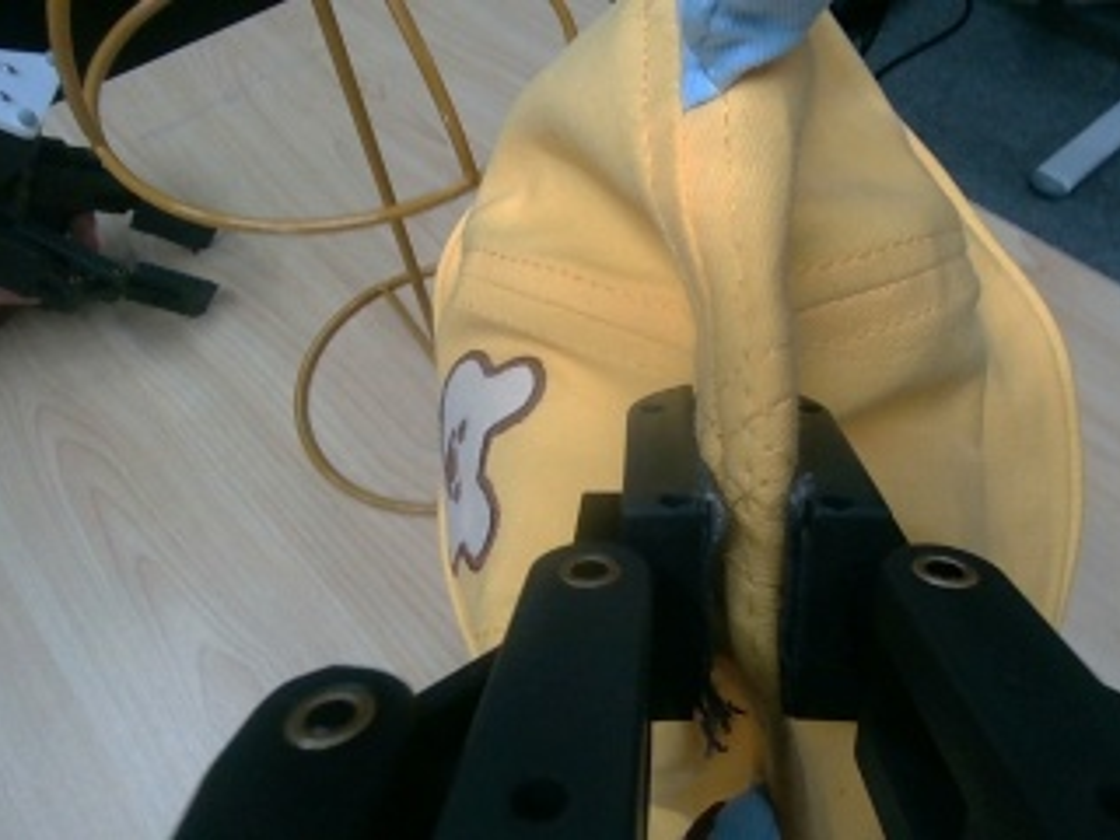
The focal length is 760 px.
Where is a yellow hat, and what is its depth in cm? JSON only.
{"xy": [736, 246], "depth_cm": 8.8}
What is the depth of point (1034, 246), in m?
0.45
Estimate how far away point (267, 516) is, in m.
0.36
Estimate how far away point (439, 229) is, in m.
0.46
